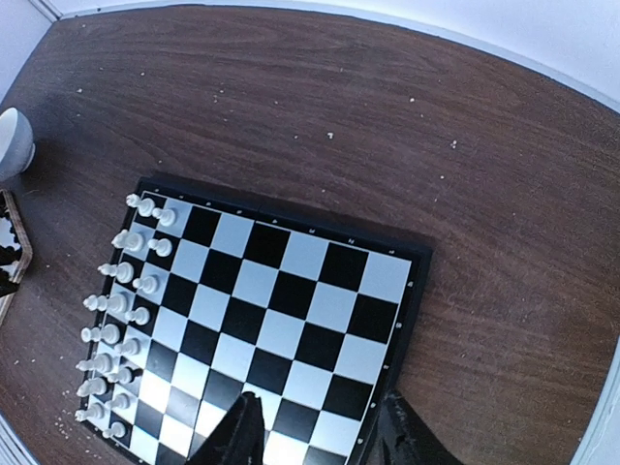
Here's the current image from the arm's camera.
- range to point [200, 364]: 25 cm.
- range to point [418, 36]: 30 cm.
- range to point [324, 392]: 23 cm.
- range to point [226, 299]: 26 cm.
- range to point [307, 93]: 31 cm.
